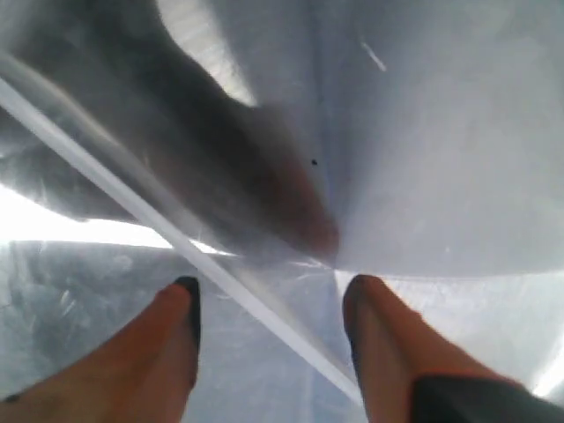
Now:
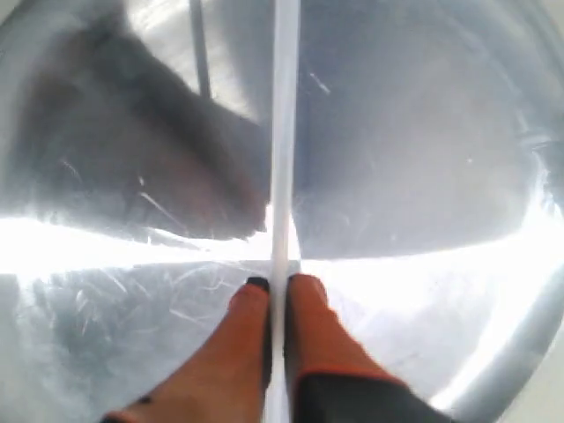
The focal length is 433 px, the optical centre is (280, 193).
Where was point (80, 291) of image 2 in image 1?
[66, 291]
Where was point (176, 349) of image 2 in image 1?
hidden
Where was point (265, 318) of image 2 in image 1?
on the gripper
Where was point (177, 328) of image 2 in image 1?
hidden
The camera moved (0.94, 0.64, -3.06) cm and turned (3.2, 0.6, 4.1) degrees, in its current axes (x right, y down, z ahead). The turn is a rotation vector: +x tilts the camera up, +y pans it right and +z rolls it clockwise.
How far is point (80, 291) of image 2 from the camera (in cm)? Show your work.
Match in image 1: (66, 291)
Lens distortion: small
Corrected for the turn = (66, 291) rotated by (-3.2, -0.6, -4.1) degrees = (66, 333)
Shift in y = 333 - 291 = 42 px
Pixels from centre = 333 - 193 = 140 px
Depth = (focal length * move down - pixels from centre * move ahead) / shift = (433 * 0.64 - 140 * (-3.06)) / 42 = (277.12 - (-428.4)) / 42 = 705.52 / 42 = 16.8 cm
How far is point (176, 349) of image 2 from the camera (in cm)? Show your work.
Match in image 1: hidden, so can't triangulate
Depth by eye ≈ 18.8 cm
